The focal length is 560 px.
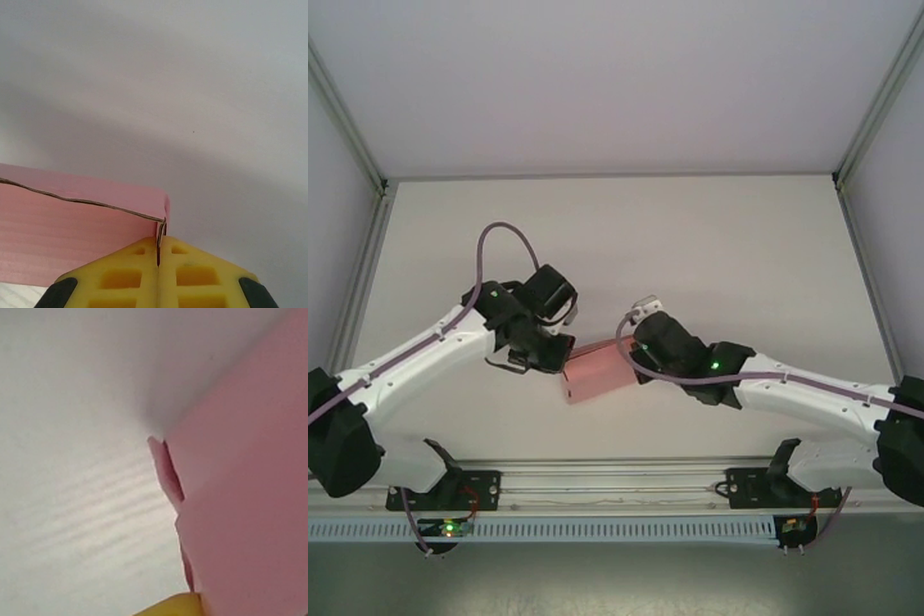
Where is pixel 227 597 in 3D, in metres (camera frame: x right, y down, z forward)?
(0.012, 0.021, 0.087)

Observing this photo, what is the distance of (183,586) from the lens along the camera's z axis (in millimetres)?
228

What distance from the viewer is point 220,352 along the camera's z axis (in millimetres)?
197

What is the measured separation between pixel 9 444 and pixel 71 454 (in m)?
0.02

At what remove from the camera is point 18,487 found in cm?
20.5

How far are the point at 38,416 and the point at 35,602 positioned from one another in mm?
73

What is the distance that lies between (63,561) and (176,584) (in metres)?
0.05

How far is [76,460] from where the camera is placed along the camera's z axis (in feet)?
0.67

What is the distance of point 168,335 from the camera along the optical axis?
0.634 feet

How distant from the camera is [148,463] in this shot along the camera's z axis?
0.683ft

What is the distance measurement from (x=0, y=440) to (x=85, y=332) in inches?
1.88

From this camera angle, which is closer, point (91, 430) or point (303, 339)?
point (303, 339)

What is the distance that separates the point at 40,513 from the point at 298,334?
4.41 inches

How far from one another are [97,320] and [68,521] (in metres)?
0.07

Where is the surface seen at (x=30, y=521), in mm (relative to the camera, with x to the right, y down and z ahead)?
(-44, 21, 210)

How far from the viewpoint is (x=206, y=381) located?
200 mm

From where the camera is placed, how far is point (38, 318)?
0.19m

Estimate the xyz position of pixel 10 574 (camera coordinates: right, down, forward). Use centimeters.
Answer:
(-5.3, 4.1, 21.6)

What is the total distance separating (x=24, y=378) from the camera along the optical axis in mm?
193
